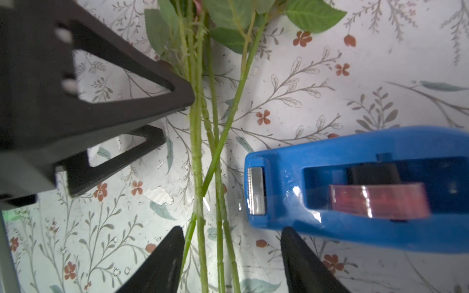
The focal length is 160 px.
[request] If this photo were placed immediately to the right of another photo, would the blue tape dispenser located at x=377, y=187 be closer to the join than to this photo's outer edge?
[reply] no
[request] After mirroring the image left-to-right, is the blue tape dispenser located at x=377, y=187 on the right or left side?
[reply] left
